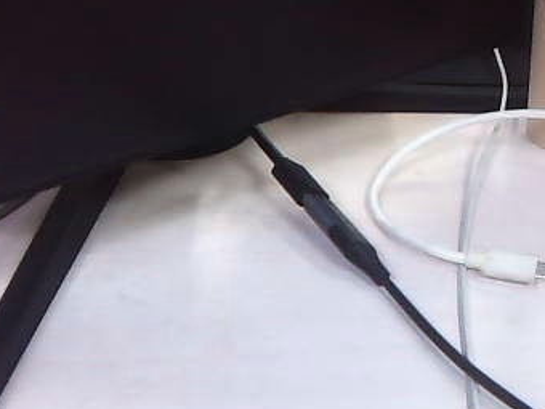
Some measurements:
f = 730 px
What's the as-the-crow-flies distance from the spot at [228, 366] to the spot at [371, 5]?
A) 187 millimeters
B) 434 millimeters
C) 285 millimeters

A

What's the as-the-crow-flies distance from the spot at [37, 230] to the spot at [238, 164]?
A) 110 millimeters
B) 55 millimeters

A

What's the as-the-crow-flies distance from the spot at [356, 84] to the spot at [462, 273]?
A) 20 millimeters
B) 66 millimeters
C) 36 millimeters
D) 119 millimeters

D

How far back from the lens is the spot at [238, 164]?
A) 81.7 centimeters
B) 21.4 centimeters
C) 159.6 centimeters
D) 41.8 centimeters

D

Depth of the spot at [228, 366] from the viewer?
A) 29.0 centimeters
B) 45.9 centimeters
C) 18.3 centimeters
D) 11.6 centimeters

A

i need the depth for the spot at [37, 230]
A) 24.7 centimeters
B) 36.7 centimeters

B

